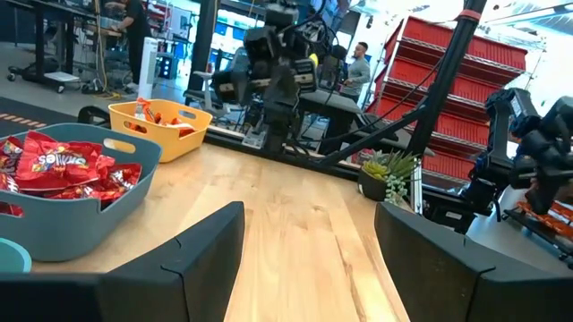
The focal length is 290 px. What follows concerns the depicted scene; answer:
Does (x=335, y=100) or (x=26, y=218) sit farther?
(x=335, y=100)

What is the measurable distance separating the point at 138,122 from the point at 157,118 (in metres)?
0.080

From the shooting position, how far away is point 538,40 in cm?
340.7

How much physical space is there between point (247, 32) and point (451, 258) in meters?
0.498

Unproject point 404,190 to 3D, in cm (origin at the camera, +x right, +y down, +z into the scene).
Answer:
(26.3, 6.0, 66.1)

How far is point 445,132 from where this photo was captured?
8.949ft

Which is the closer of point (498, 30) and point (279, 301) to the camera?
point (279, 301)

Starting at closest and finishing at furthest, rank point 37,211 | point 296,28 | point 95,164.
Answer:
point 37,211
point 95,164
point 296,28

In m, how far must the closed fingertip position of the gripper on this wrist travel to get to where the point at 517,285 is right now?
0.067

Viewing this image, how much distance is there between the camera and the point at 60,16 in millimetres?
3454

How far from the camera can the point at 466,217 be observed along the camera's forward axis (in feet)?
2.674

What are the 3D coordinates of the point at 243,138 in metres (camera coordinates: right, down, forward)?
(-0.124, -0.072, 0.799)

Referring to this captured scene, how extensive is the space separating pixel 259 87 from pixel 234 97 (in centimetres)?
5.3

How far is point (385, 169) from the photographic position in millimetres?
679

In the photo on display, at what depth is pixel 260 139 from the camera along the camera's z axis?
794mm

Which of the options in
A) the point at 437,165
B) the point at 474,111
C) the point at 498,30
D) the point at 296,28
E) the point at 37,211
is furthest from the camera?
the point at 498,30

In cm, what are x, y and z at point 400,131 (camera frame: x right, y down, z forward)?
(32.0, -9.3, 83.0)

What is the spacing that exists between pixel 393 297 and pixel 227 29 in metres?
4.059

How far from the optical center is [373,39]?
3535 mm

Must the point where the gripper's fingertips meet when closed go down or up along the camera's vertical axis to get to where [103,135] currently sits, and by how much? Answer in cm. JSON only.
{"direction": "up", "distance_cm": 6.2}

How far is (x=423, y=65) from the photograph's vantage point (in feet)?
8.103

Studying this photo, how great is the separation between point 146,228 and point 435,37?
2.839 m

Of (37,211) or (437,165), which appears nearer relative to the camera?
(37,211)

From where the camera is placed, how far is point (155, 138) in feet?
1.729

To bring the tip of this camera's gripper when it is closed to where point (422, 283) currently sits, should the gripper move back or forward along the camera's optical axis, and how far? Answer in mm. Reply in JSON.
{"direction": "back", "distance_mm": 32}

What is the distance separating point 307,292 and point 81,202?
0.828 feet

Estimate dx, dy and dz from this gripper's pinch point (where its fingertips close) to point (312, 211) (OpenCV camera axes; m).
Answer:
(0.034, 0.069, 0.433)
